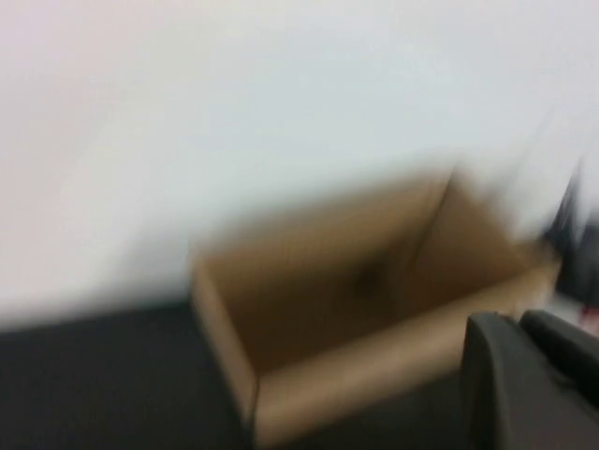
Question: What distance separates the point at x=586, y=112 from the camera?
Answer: Approximately 49.5 cm.

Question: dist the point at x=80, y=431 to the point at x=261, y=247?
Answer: Approximately 18.8 cm.

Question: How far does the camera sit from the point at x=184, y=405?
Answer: Approximately 42.9 cm.

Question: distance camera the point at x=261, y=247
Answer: Approximately 42.8 cm.

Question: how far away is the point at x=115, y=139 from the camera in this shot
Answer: Approximately 37.0 cm.

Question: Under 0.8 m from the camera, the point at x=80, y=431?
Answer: Yes.

